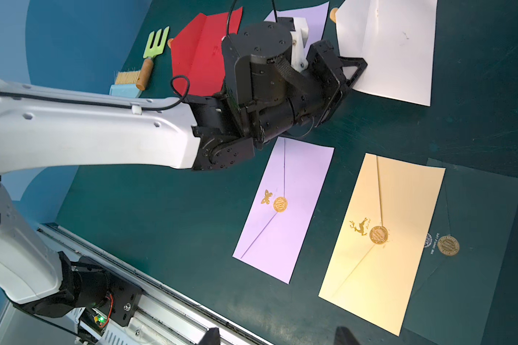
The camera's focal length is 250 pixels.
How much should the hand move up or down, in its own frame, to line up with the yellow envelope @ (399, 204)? Down 2.8 inches
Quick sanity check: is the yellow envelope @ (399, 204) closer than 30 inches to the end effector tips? Yes
